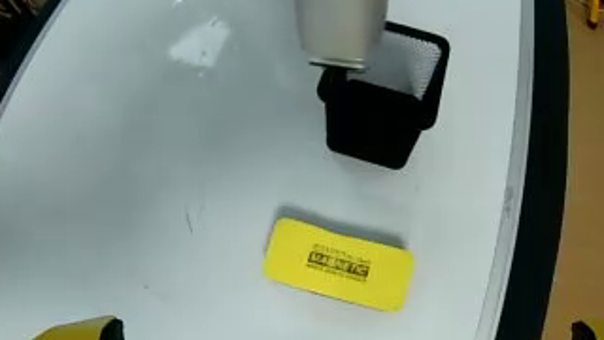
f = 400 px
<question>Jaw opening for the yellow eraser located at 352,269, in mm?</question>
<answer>45 millimeters</answer>
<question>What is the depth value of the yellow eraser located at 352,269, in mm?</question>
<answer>285 millimeters</answer>
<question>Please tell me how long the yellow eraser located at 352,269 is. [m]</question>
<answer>0.109 meters</answer>
